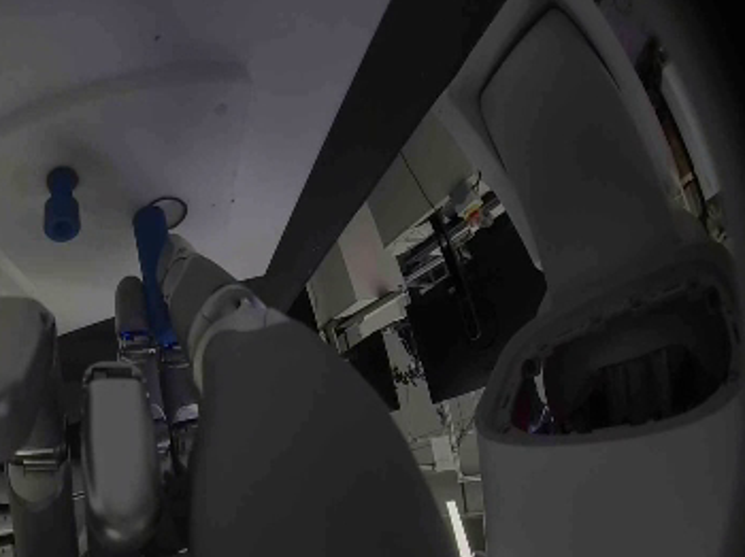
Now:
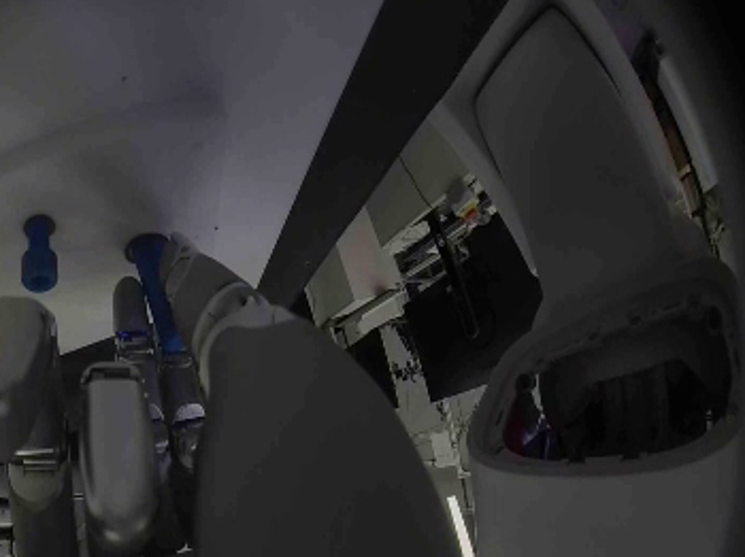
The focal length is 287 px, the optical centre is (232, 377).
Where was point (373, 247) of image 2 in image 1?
[376, 247]
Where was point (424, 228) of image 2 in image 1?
[427, 229]
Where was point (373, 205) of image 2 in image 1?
[375, 203]
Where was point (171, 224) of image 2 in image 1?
[191, 191]
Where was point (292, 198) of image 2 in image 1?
[305, 176]
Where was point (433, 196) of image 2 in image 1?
[436, 197]
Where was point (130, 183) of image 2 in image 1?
[154, 143]
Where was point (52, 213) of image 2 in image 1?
[76, 166]
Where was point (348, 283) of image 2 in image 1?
[350, 283]
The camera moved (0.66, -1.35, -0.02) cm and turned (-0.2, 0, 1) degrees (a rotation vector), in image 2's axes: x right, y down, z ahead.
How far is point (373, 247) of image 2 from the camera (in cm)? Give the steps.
In image 1: (376, 247)
Lens distortion: too large to triangulate
Depth by eye ≈ 131.3 cm
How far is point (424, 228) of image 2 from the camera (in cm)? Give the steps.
In image 1: (427, 229)
Lens distortion: too large to triangulate
Depth by eye ≈ 86.0 cm
